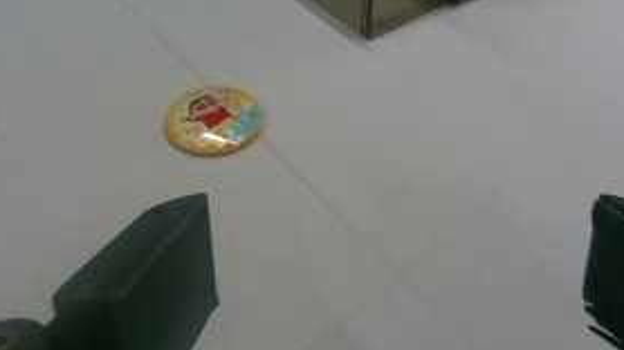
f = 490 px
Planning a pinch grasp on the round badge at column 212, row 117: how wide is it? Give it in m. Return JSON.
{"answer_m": 0.044}
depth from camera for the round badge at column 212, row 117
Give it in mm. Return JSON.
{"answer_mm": 225}
